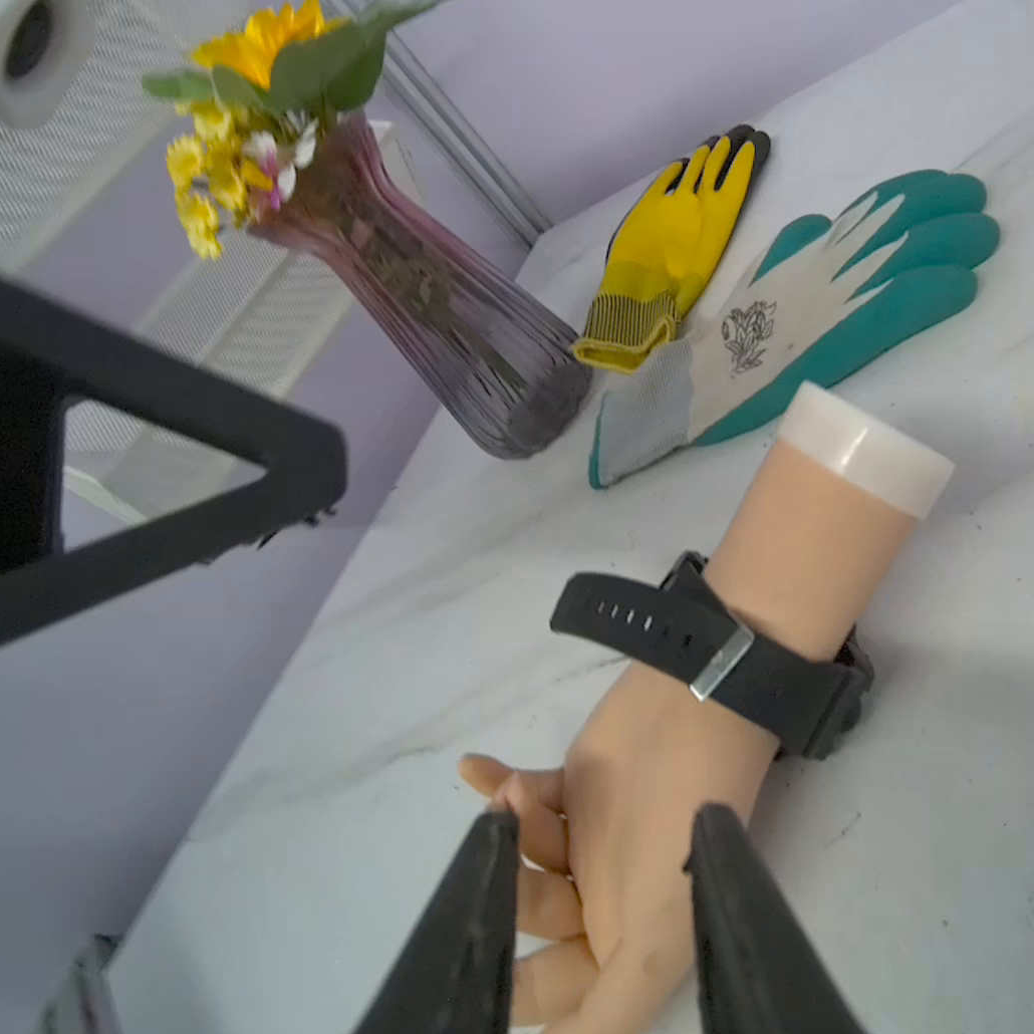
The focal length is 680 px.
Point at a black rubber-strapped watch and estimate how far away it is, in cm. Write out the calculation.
Location: (672, 626)
Endpoints: (595, 573), (861, 713)
Size in pixels = √((861 − 595)² + (713 − 573)²) = 301 px
Physical size ≈ 9.0 cm
Distance from the camera = focal length × physical size / size in pixels = 680 × 9.0 / 301 = 20.3 cm
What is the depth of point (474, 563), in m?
0.446
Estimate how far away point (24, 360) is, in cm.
11.1
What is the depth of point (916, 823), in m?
0.192
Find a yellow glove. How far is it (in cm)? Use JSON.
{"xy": [672, 237], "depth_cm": 48.3}
